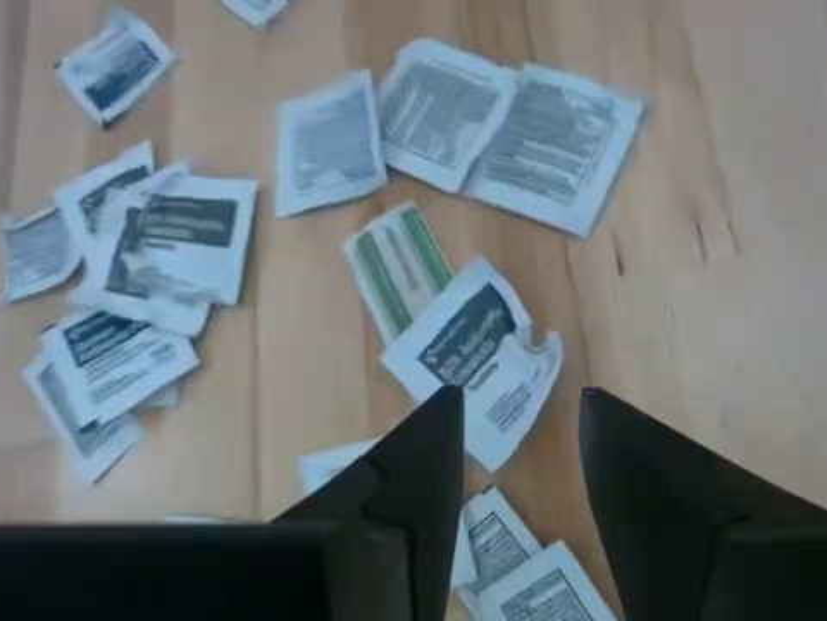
How wide does the hand have to open to take the long green-striped packet?
A) 5.9 centimetres
B) 3.3 centimetres
-> B) 3.3 centimetres
How far does the long green-striped packet lie from the point of view of this shot?
A) 12.7 centimetres
B) 20.8 centimetres
-> B) 20.8 centimetres
